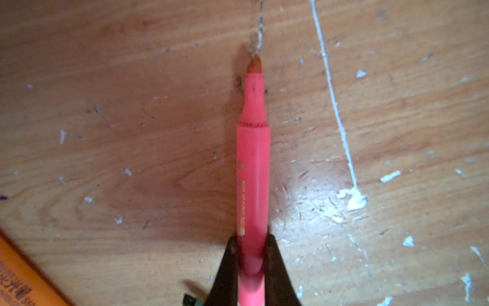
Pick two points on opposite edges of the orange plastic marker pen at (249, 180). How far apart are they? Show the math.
Actual span ≈ 1.4 cm
Opposite edges: (236, 180), (268, 180)
Apparent span = 268 - 236 = 32 px
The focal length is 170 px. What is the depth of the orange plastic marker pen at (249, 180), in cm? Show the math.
Depth = focal length · actual span / apparent span = 170 · 1.4 / 32 = 7.4 cm
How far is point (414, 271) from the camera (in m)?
0.106
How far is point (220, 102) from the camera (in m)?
0.079
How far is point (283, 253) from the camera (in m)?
0.100
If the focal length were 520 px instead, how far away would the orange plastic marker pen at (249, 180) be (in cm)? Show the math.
Depth = focal length · actual span / apparent span = 520 · 1.4 / 32 = 22.8 cm
